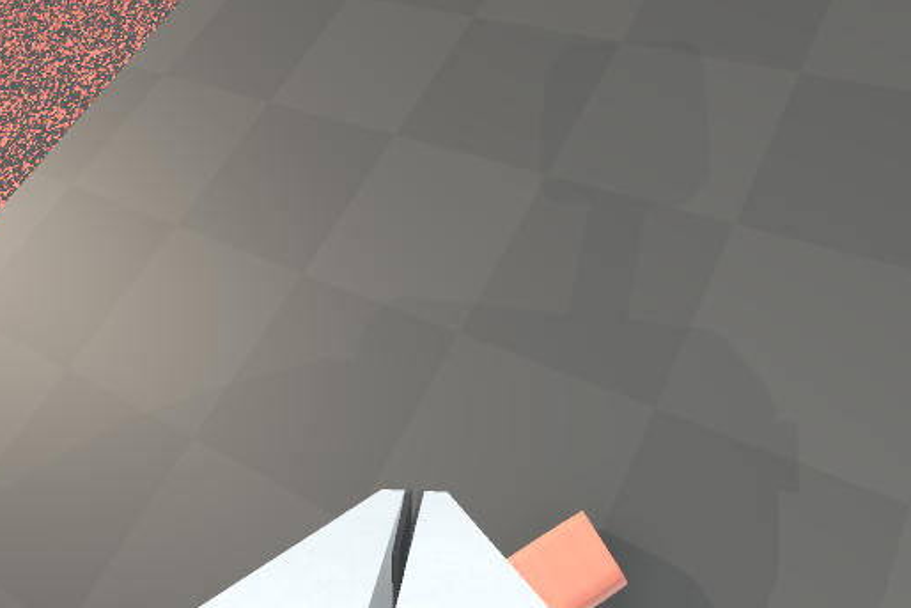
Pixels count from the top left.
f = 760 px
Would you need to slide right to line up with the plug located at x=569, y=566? Yep.
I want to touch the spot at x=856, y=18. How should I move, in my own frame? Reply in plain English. 122 mm to the right, 71 mm up and 162 mm forward in the hand's frame.
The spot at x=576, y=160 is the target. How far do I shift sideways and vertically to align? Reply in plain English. Slide 35 mm to the right and 30 mm up.
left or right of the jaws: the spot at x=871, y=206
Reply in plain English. My answer: right.
